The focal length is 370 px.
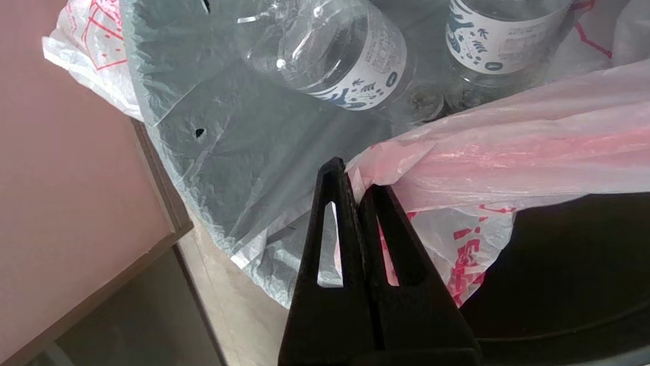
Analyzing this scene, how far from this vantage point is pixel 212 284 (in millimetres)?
890

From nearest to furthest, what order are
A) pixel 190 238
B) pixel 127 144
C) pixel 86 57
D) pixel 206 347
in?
pixel 86 57 → pixel 127 144 → pixel 190 238 → pixel 206 347

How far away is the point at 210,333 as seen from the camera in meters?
1.07

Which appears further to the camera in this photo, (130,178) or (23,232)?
(130,178)

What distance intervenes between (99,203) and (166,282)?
383mm

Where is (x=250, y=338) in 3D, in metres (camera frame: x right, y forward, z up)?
(-0.190, 0.940, -0.394)

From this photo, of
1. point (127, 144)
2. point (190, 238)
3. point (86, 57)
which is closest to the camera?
point (86, 57)

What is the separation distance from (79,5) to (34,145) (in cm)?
20.1

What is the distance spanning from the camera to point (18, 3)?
46.9 cm

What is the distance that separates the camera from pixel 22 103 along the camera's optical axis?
1.604 feet

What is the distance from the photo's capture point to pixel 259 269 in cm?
20.2

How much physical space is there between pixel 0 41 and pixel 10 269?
30.1 cm

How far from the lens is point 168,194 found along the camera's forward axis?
0.72 meters

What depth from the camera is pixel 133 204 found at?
2.153ft

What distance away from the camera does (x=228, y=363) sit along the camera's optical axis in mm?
1123

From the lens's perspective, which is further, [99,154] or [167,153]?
[99,154]

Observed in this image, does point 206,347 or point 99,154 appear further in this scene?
point 206,347

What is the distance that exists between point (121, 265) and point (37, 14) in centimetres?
40.8

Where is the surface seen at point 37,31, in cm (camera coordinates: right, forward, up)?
(-38.4, 49.1, 20.3)

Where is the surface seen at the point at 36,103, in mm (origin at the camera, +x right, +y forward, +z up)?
(-395, 502, 109)

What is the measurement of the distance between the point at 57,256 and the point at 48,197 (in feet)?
0.30

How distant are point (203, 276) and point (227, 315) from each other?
0.13m

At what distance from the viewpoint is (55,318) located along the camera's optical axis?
575 mm
